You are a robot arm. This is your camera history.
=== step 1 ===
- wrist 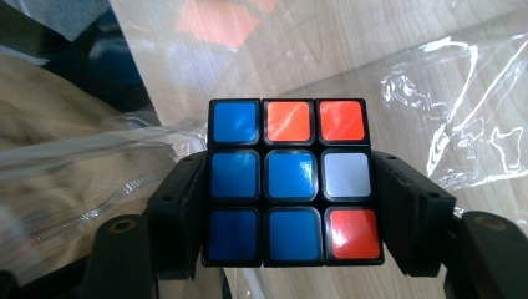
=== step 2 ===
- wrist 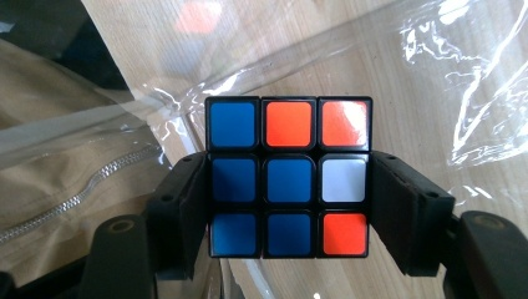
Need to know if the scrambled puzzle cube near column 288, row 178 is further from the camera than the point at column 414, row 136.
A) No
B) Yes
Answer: A
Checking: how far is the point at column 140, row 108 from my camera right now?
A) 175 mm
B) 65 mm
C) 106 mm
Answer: A
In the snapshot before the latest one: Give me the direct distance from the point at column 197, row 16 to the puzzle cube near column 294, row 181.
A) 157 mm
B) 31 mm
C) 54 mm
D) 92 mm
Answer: A
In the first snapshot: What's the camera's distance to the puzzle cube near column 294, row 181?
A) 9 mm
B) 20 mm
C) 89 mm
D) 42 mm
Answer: C
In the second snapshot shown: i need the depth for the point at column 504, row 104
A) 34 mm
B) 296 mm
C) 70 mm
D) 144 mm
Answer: D
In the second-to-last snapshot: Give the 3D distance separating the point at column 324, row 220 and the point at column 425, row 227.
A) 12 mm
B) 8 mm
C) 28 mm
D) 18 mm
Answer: C
